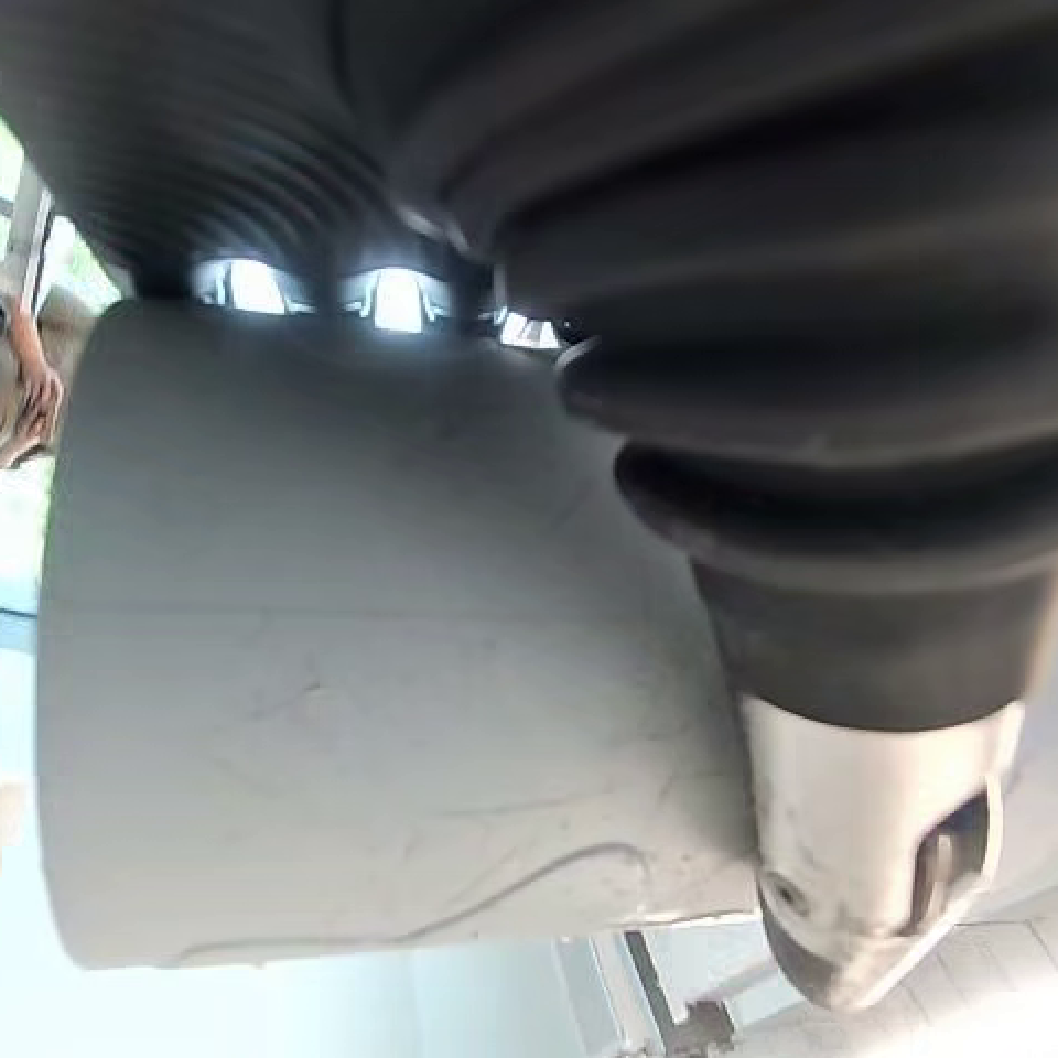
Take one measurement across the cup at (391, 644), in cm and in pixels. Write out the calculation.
Real span ≈ 7.9 cm
Opposite edges: (381, 336), (401, 946)
Span in the image = √((401 - 381)² + (946 - 336)²) = 610 px
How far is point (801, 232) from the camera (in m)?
0.048
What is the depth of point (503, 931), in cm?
8.8
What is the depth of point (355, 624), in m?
0.074
